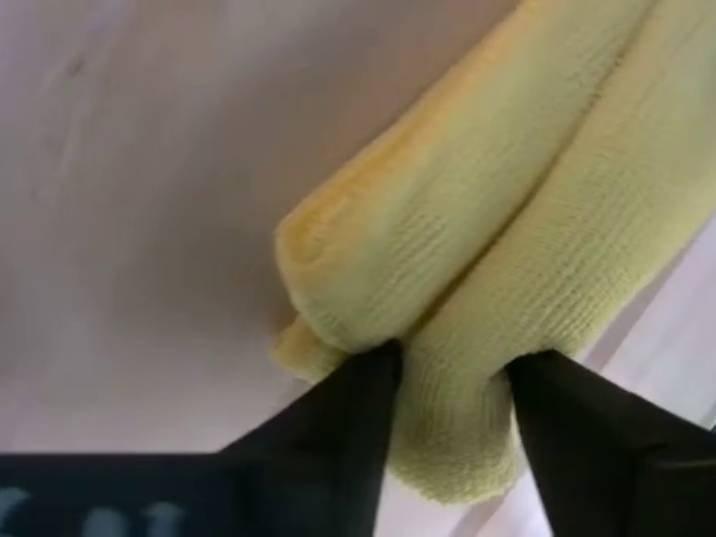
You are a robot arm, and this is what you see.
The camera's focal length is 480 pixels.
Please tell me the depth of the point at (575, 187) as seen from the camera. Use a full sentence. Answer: The scene depth at the point at (575, 187) is 9 cm.
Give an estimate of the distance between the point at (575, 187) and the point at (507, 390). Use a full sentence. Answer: The straight-line distance between the point at (575, 187) and the point at (507, 390) is 4 cm.
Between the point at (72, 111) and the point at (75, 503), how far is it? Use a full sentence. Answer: The Euclidean distance from the point at (75, 503) to the point at (72, 111) measures 5 cm.
